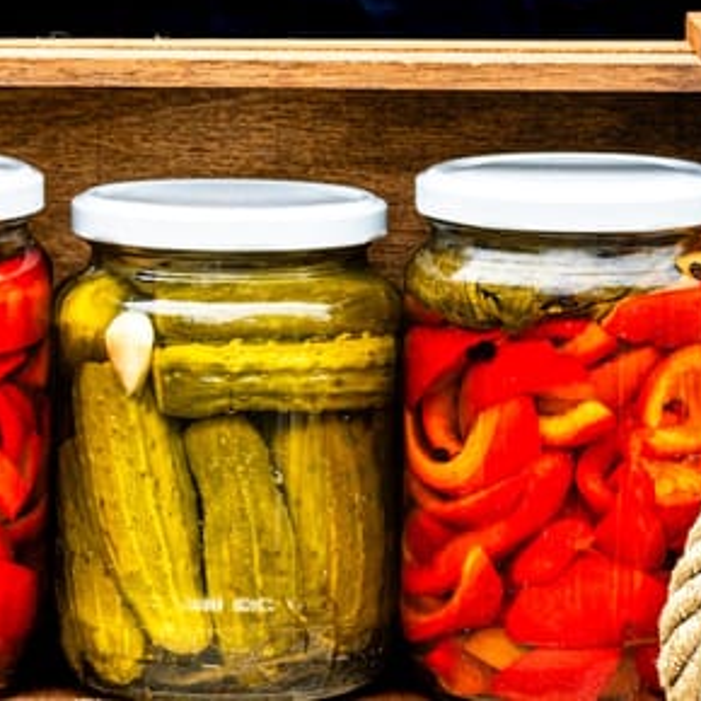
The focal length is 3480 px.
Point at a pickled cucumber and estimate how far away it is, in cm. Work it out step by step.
Pixel: (143, 506)
Opposite edges: (97, 363), (189, 653)
Apparent size = √((189 − 97)² + (653 − 363)²) = 304 px
Real size ≈ 8.2 cm
Depth = focal length × real size / apparent size = 3480 × 8.2 / 304 = 93.9 cm
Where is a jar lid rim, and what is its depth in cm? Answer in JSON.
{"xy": [574, 192], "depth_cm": 92.0}
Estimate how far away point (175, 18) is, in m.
1.200
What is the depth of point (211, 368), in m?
0.925
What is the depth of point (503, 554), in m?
0.933
